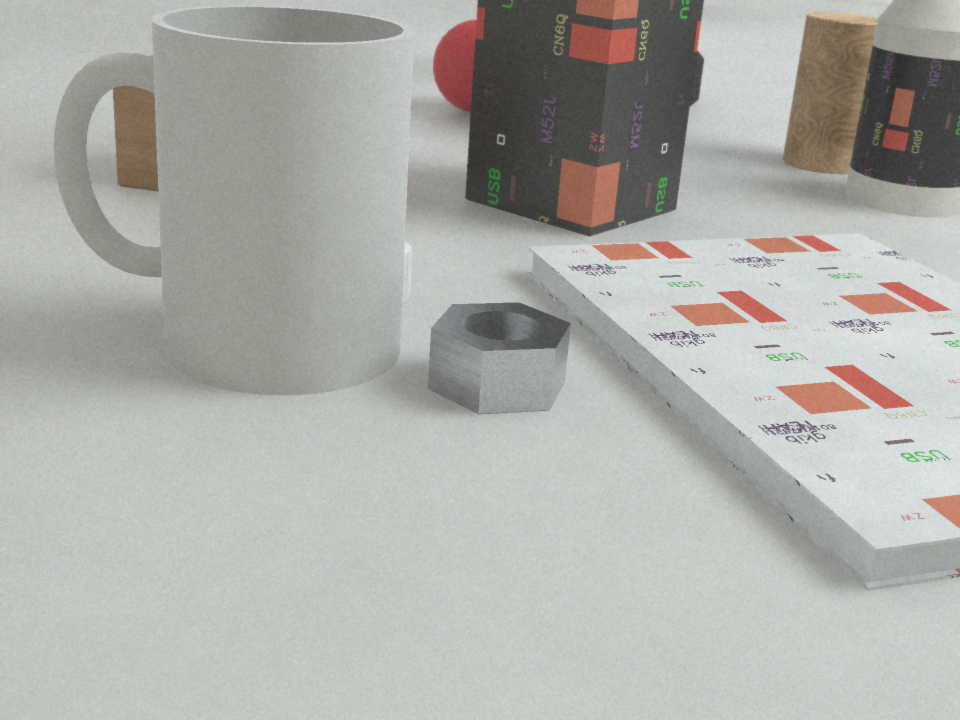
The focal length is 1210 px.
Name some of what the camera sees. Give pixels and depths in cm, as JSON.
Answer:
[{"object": "cylinder", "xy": [829, 91], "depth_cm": 65.5}, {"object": "mug", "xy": [264, 191], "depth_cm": 33.5}]

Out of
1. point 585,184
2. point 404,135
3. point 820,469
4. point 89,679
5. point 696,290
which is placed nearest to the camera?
point 89,679

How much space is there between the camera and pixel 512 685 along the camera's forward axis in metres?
0.242

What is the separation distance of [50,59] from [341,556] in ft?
2.178

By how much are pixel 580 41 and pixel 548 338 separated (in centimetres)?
19.5

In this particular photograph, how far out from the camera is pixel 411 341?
1.330ft

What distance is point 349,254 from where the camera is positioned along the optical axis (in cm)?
35.1

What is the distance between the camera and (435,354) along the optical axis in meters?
0.364

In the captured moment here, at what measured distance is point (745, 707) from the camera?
0.788 feet

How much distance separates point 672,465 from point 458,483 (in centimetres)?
6.2

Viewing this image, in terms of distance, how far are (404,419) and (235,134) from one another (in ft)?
0.305

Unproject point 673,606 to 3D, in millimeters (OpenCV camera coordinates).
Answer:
(43, 55, 271)

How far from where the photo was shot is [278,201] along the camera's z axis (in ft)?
1.103

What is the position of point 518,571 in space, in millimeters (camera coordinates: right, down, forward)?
(9, 49, 280)

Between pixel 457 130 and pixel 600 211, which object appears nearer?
pixel 600 211

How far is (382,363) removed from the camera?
1.236 ft

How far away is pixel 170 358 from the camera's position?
37.4 cm

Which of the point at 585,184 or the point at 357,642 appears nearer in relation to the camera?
the point at 357,642
